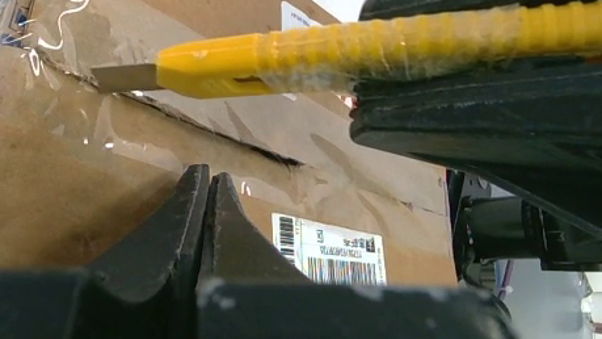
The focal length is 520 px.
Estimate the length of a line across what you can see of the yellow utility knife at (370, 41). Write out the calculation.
Physical size ≈ 1.1 cm
Opposite edges: (368, 22), (374, 78)
Size in pixels = √((374 - 368)² + (78 - 22)²) = 56 px
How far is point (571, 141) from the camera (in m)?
0.088
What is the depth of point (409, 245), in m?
0.239
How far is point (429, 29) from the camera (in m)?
0.088
